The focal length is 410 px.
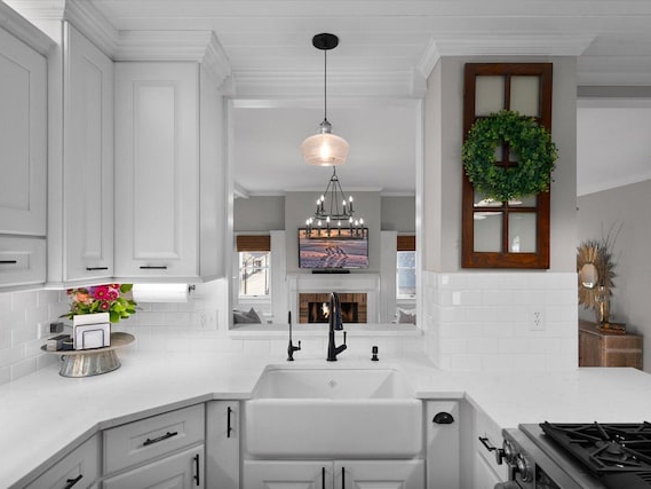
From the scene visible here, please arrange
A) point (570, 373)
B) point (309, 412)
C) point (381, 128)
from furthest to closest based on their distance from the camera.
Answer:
point (381, 128) > point (570, 373) > point (309, 412)

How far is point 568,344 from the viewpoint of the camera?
200 cm

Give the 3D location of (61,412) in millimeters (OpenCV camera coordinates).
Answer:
(-943, 600, 1474)

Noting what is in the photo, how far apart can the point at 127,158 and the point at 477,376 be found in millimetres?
1937

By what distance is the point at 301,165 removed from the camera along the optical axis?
515 cm

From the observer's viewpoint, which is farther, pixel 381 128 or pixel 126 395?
pixel 381 128

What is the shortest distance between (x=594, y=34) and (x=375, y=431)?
2050 mm

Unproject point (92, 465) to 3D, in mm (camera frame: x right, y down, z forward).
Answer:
(-779, 737, 1377)

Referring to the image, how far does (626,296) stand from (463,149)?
499cm

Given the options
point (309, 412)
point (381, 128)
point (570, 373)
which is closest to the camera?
point (309, 412)

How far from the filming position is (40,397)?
5.34ft

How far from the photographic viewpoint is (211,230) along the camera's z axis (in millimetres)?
2127

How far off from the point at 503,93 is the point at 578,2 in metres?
0.44

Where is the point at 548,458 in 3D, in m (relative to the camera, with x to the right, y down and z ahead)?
(0.61, 0.59, 1.11)

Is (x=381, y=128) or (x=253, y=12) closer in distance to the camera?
(x=253, y=12)

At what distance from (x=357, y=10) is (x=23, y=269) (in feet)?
5.37

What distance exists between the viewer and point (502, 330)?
1998 millimetres

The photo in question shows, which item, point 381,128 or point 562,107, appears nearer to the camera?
point 562,107

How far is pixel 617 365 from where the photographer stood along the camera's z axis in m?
4.97

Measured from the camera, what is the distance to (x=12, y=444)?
4.04 feet

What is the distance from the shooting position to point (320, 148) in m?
2.06

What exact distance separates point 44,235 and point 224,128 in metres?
1.16

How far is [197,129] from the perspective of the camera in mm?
1934
